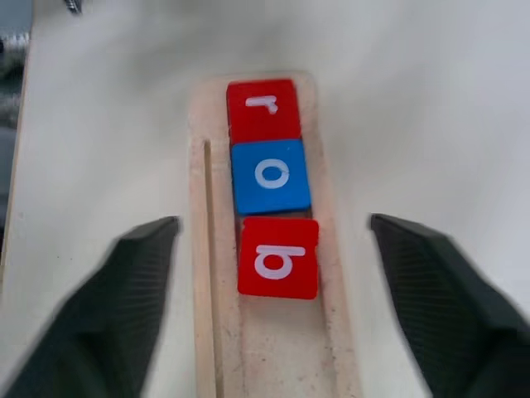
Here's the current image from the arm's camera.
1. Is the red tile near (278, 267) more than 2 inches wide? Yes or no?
no
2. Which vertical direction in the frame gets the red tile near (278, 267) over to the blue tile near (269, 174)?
up
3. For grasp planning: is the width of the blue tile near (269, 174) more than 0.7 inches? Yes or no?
yes
